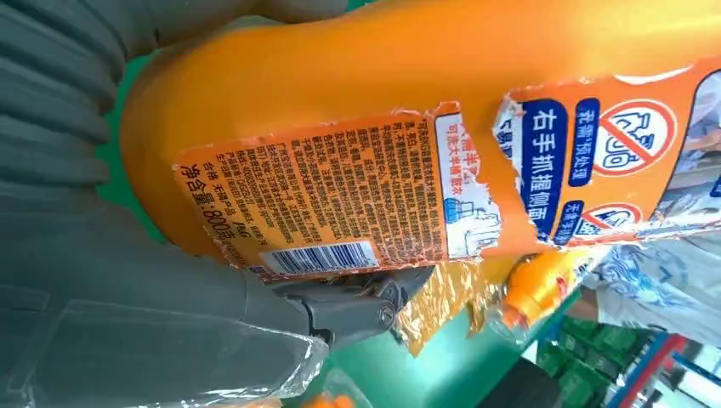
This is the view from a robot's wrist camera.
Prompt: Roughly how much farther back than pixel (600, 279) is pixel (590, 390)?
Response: about 1.36 metres

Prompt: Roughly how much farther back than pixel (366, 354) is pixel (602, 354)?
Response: about 2.15 metres

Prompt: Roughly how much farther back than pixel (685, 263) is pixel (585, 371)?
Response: about 1.57 metres

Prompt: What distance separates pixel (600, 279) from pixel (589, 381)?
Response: about 1.90 metres

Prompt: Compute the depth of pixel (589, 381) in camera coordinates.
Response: about 2.41 metres

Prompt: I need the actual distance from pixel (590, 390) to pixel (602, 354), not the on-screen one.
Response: about 0.30 metres

